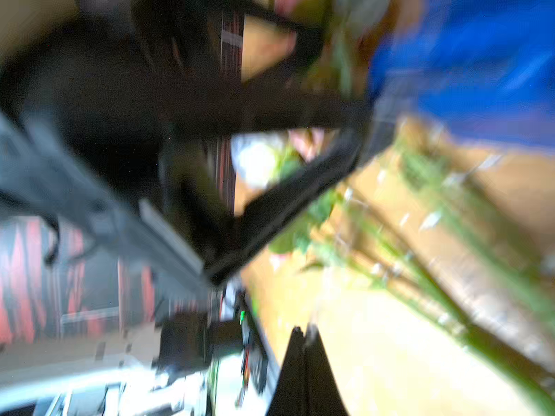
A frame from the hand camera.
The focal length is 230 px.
[request] Tell me the distance between the camera and the point at (543,327).
A) 7.3 cm B) 2.0 cm C) 3.1 cm D) 4.8 cm
[reply] A) 7.3 cm
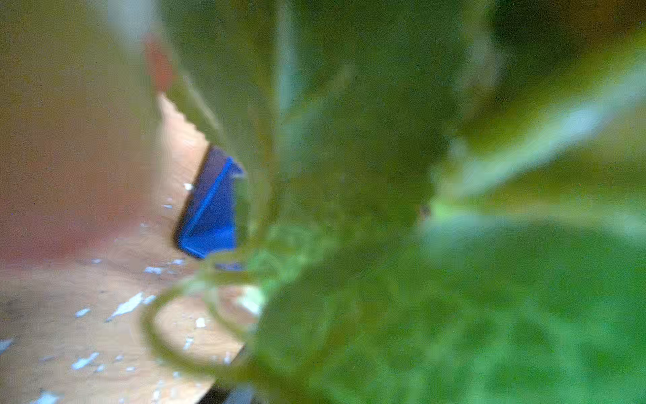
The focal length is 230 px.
[request] Tell me the distance between the camera and the point at (204,350).
A) 9.1 cm B) 15.1 cm C) 3.3 cm D) 5.4 cm
[reply] B) 15.1 cm
